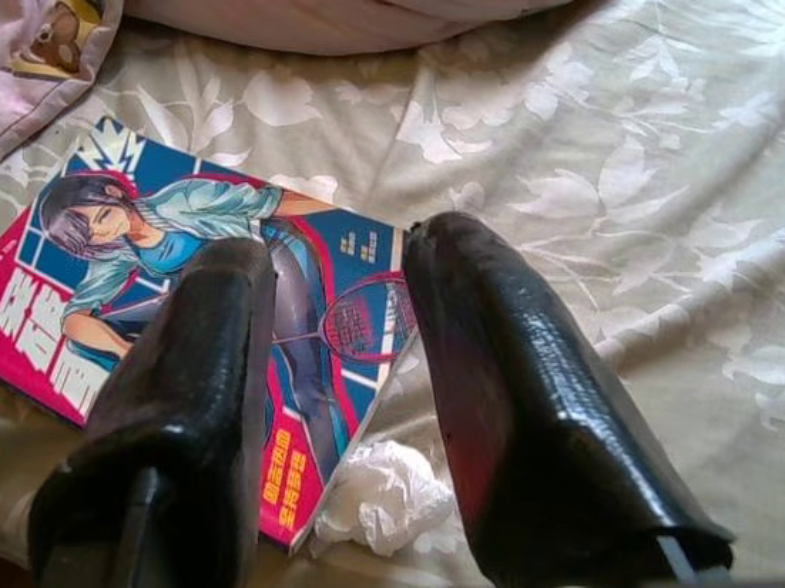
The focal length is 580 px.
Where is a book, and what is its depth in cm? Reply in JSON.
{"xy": [52, 306], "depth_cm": 27.7}
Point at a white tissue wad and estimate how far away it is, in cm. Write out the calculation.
Pixel: (388, 497)
Opposite edges: (316, 537), (430, 466)
Apparent size = sqrt((430 - 316)^2 + (537 - 466)^2) = 134 px
Real size: about 5.3 cm
Distance from the camera = focal length * real size / apparent size = 580 * 5.3 / 134 = 22.9 cm
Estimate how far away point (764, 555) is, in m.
0.225
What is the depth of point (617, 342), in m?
0.264
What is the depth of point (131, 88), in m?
0.363
